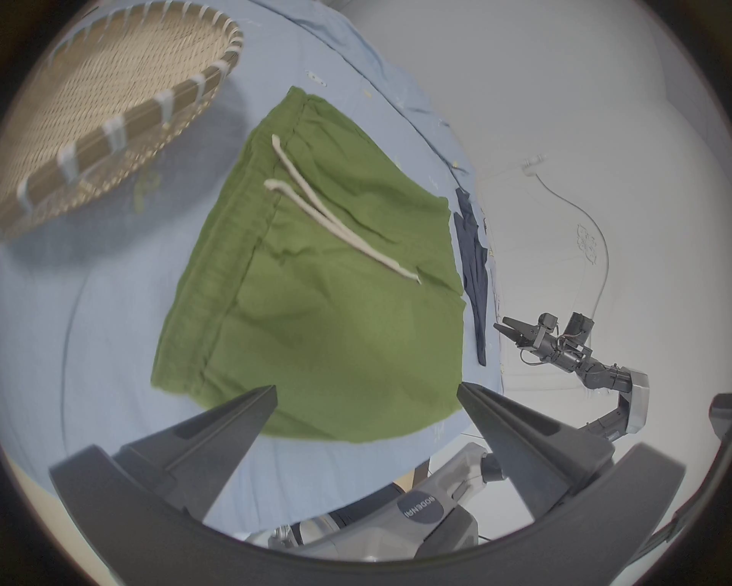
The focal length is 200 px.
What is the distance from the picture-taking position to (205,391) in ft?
0.304

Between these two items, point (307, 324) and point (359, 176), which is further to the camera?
point (359, 176)

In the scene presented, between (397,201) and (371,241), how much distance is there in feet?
0.323

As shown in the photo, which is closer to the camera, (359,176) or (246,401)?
(246,401)

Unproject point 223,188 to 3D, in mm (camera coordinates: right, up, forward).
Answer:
(-108, 80, 120)

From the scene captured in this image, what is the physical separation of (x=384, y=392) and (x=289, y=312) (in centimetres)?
14.6

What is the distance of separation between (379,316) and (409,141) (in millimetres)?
523

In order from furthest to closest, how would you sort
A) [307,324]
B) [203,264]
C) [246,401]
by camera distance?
1. [307,324]
2. [203,264]
3. [246,401]

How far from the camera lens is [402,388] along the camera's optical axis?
23.9 centimetres

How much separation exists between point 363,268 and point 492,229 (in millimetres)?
1196

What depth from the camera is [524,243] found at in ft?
2.931

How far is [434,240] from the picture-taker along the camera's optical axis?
1.194 ft

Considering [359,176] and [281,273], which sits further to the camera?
[359,176]

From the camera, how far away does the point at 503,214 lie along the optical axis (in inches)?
39.99

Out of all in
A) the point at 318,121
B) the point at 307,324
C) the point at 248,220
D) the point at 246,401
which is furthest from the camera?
the point at 318,121

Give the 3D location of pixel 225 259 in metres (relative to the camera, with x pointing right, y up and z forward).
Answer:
(-0.089, 0.021, 0.109)

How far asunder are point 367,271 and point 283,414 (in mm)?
165

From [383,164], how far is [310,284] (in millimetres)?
193

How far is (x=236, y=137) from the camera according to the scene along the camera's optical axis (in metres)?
0.141

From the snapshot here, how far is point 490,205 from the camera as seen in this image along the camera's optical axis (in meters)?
1.091

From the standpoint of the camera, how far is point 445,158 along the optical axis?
67.6cm

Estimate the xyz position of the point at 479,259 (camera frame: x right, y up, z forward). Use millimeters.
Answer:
(464, 134, 732)

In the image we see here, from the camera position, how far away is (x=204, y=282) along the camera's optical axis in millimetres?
98
